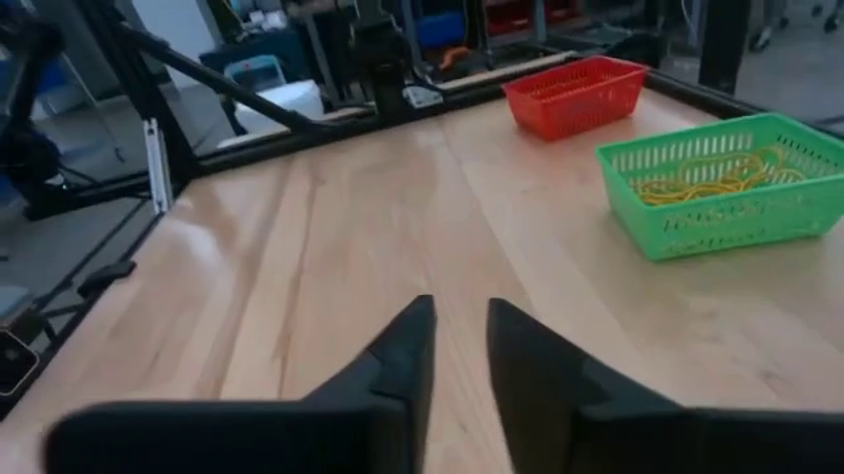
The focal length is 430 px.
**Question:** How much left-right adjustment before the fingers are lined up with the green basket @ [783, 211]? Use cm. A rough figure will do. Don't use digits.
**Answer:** twenty-three centimetres to the right

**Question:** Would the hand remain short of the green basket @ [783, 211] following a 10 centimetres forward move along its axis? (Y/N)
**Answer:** Y

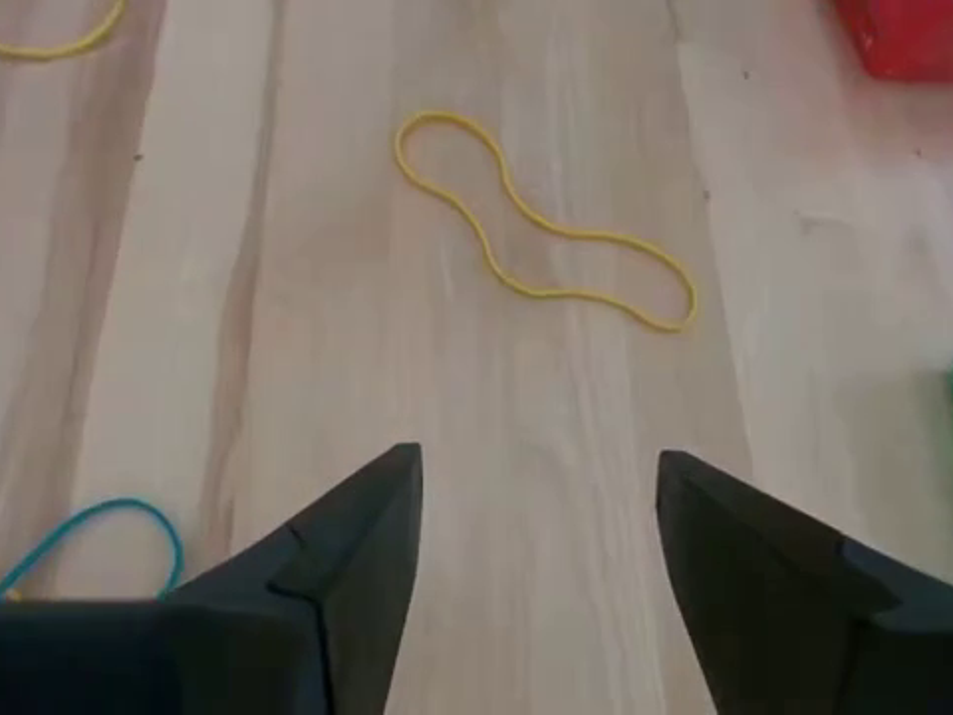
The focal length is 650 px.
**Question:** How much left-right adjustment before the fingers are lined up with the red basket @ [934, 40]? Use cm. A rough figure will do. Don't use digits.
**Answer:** twenty-one centimetres to the right

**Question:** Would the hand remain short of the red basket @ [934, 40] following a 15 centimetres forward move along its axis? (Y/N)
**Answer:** Y

